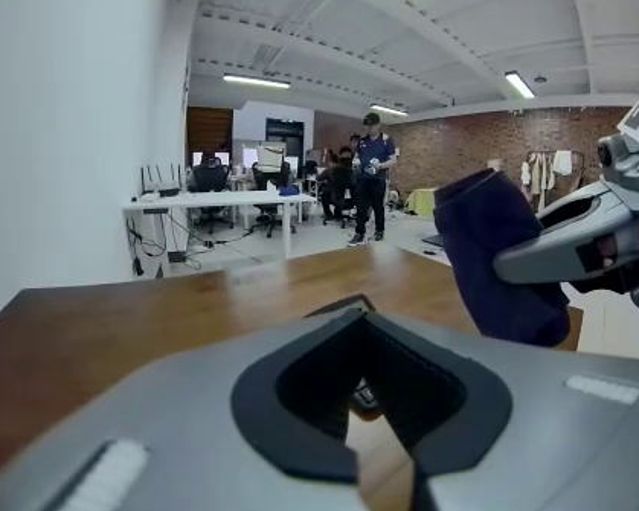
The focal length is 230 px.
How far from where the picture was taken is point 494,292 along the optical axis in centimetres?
15.0

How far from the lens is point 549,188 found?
2.490 meters

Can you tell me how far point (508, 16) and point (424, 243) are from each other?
2.933 m

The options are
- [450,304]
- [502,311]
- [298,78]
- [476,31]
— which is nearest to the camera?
[502,311]

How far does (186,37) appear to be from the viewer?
143.4cm

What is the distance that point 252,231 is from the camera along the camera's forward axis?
129.16 inches

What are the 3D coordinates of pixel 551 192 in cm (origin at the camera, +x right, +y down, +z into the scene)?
(375.2, -82.8, 252.0)

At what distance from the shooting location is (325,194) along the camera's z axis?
3.566 meters

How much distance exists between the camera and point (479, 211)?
14.2cm

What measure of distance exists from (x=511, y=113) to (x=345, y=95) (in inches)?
134.09

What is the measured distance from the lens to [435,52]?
2148 mm

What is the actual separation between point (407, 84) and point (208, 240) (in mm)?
4129

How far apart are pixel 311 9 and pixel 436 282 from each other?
2991 millimetres

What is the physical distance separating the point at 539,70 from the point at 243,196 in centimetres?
447.7

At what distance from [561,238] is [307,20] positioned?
306.3 centimetres

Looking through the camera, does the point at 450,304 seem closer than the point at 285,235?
Yes

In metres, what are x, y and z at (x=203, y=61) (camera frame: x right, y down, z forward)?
(-2.091, -3.040, 2.842)

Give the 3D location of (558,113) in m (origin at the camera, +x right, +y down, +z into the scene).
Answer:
(4.065, -2.228, 2.127)

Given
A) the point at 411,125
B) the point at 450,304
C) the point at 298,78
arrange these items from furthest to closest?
the point at 411,125
the point at 298,78
the point at 450,304

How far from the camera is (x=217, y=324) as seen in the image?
1.300 ft

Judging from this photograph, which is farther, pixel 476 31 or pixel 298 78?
pixel 298 78

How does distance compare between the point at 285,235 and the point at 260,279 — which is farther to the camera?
the point at 285,235

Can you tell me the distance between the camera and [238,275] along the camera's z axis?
0.563 meters
